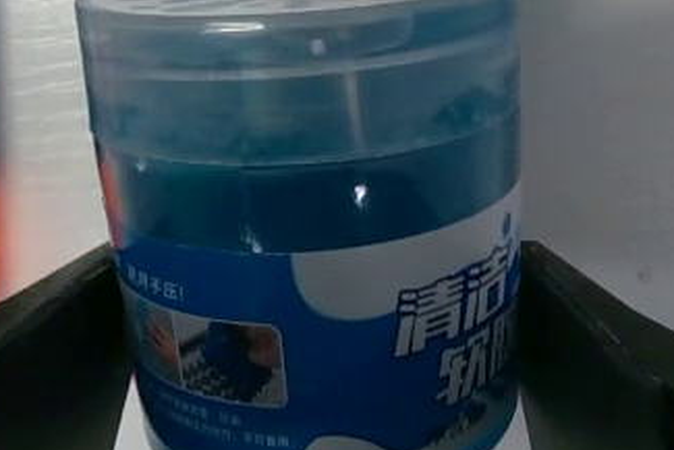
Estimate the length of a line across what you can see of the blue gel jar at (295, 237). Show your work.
True size: about 5.6 cm
Edge pixels: (112, 244), (516, 230)
Size in pixels = sqrt((516 - 112)^2 + (244 - 230)^2) = 404 px
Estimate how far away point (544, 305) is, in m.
0.123
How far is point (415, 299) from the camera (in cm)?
10.4
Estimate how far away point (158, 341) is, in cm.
10.9
